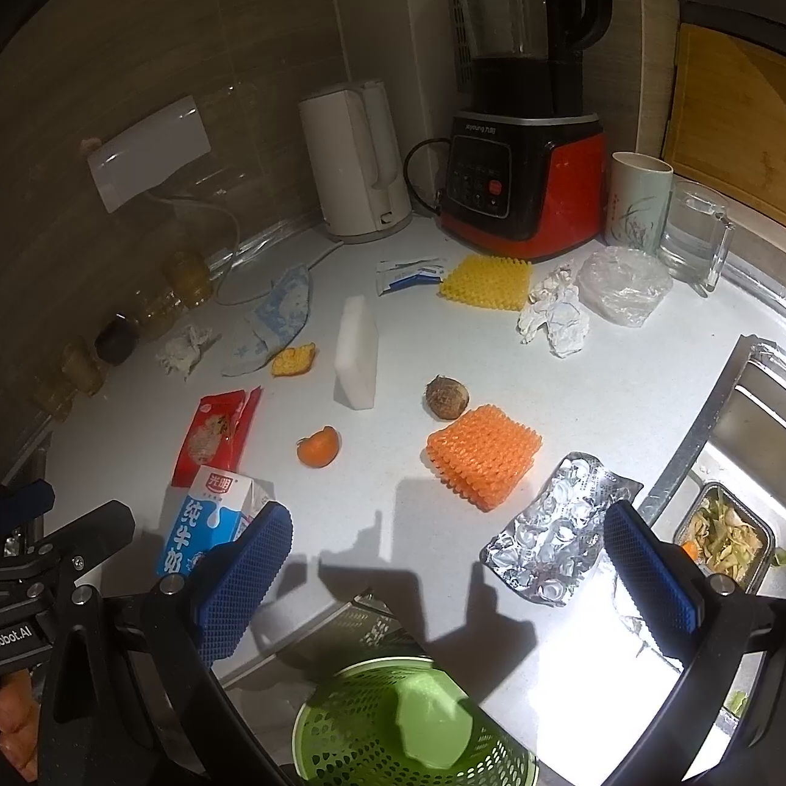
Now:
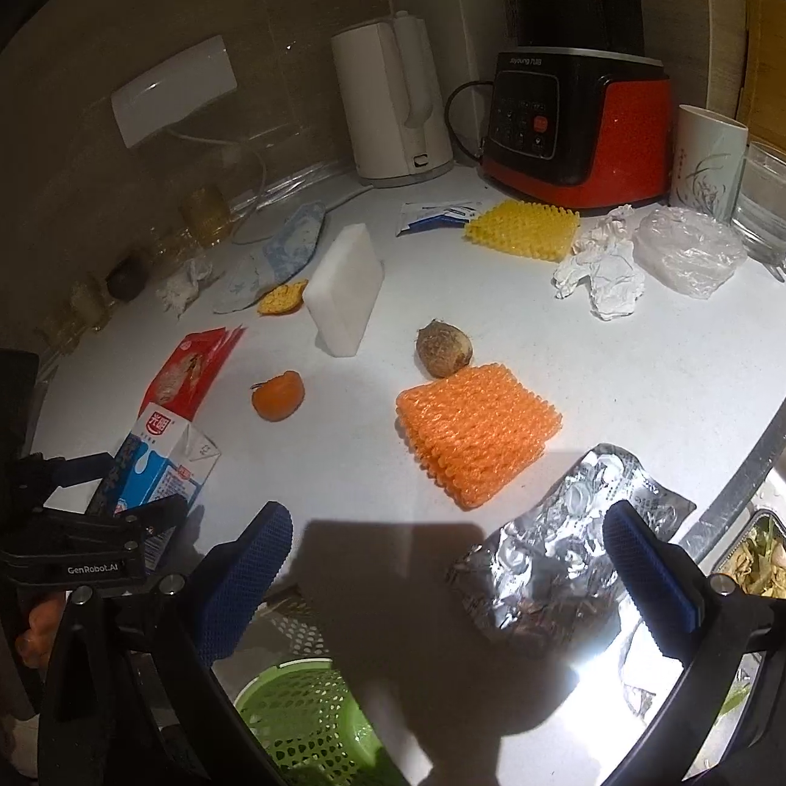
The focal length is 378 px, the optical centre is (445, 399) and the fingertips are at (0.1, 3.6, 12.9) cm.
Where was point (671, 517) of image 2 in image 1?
[627, 495]
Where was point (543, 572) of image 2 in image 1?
[547, 544]
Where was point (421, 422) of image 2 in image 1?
[451, 456]
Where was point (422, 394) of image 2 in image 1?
[447, 436]
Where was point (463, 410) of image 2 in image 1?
[478, 444]
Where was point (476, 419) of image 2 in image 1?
[487, 448]
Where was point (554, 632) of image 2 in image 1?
[562, 582]
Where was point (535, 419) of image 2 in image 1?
[524, 442]
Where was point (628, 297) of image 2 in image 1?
[577, 337]
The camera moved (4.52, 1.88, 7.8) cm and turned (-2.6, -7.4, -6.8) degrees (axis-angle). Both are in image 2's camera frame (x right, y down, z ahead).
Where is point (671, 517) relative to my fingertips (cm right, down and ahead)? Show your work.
In image 1: (627, 495)
Lens distortion: too large to triangulate
Depth by eye ≈ 15.8 cm
Right of the camera ≈ 11.3 cm
Down from the camera ≈ 5.9 cm
Offset = (right, down, depth) - fingertips = (11.3, 5.9, 15.8) - (0.1, 3.6, 12.9) = (11.2, 2.3, 2.9) cm
Is that point where the fingertips would close? no
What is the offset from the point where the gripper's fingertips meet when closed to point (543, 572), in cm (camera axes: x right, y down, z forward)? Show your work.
In image 1: (547, 544)
Lens distortion: significant, but it mostly cancels in the depth
Corrected for the turn = (547, 544) rotated by (2.6, 7.4, 6.8) degrees = (581, 544)
Shift in x = 581 - 543 = 38 px
Pixels from centre = 581 - 445 = 136 px
Depth = (focal length × move right - pixels from centre × move ahead) / shift = (378 × 4.52 - 136 × 7.8) / 38 = (1708.56 - 1060.8) / 38 = 647.76 / 38 = 17.0 cm
Right of the camera ≈ 4.9 cm
Down from the camera ≈ 8.6 cm
Offset = (right, down, depth) - fingertips = (4.9, 8.6, 17.0) - (0.1, 3.6, 12.9) = (4.8, 5.0, 4.1) cm
Is that point where the fingertips would close? no
